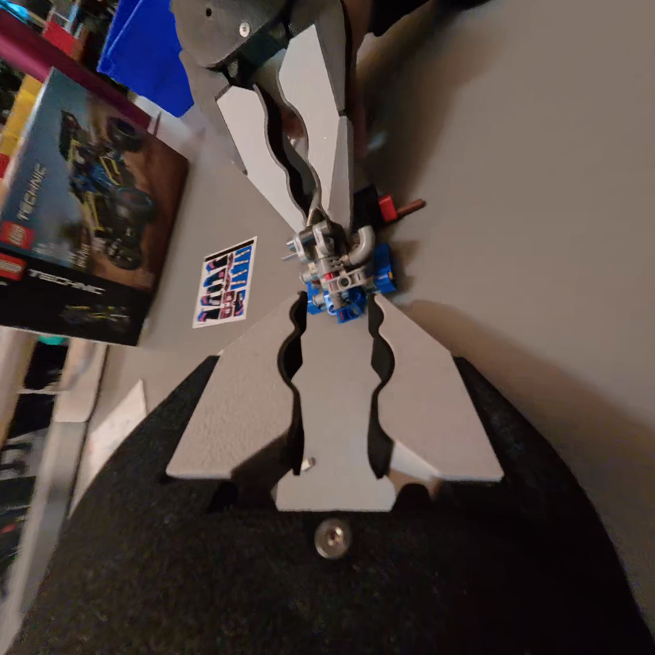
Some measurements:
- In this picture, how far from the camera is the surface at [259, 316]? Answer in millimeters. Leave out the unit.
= 254
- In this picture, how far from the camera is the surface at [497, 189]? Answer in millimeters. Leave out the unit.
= 157
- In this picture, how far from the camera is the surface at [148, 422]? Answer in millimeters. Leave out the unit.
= 75
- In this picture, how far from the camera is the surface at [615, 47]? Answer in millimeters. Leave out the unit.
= 139
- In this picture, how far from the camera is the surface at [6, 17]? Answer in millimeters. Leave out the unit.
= 445
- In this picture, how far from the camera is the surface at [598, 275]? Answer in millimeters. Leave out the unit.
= 123
